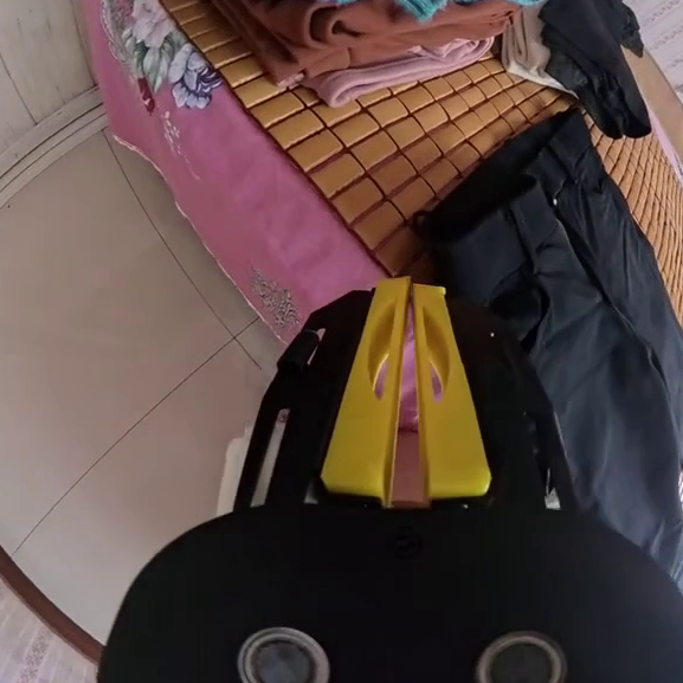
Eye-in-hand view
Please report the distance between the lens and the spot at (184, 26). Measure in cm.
About 18.2 cm from the camera.
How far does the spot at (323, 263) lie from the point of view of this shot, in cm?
22.6 cm.
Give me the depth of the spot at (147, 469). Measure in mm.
The depth is 610 mm.
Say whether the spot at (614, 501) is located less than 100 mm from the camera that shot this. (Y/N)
N.
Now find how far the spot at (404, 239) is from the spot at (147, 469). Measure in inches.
Close to 26.6 in.
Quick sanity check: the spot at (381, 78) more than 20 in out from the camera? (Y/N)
N.
